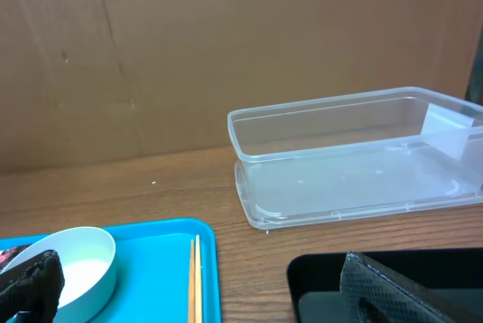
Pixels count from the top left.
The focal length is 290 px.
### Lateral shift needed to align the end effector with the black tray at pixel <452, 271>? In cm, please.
Right: 22.2 cm.

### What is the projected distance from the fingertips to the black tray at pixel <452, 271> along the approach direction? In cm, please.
12.2 cm.

